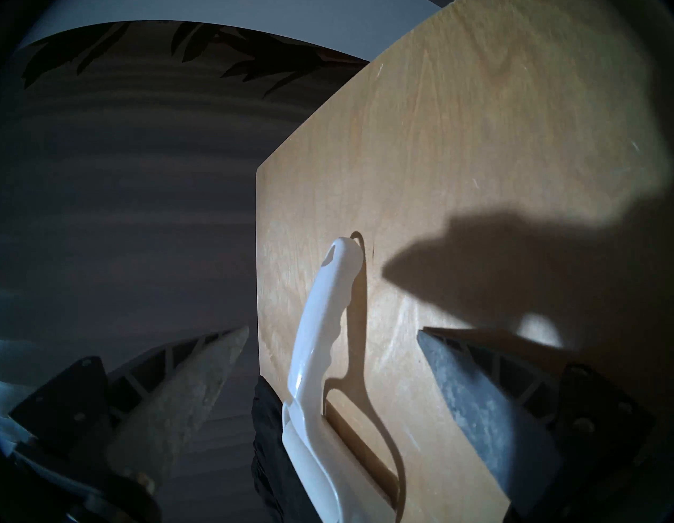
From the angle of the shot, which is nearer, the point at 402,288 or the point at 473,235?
the point at 473,235

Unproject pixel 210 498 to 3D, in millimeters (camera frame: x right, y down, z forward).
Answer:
(-714, 1346, 1185)

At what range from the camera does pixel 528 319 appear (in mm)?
78

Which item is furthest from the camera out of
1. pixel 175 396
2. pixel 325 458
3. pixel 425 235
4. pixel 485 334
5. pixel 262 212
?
pixel 262 212

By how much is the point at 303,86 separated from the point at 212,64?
0.375m

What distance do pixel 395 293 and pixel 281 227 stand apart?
239 mm

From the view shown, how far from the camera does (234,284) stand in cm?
109.0

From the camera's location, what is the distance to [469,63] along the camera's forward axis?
0.088 m

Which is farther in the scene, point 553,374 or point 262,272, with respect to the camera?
point 262,272

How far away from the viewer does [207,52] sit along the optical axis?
85.1 cm

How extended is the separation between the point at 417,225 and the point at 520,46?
81 mm

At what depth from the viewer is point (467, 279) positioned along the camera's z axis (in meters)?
0.099

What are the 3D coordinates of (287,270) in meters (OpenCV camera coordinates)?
(-0.062, 0.011, 0.324)

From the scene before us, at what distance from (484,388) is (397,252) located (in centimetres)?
8.1

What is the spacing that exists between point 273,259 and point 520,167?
0.352 m

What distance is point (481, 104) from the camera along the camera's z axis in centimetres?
8.7

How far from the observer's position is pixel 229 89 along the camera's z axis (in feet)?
3.012

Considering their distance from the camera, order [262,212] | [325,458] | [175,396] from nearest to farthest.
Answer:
[175,396] < [325,458] < [262,212]

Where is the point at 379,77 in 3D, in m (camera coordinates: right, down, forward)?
(0.025, -0.107, 0.139)

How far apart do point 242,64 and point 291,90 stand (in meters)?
0.234

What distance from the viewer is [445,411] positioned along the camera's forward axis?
11.0 cm

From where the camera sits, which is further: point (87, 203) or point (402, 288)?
point (87, 203)

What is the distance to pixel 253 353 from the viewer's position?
47.29 inches
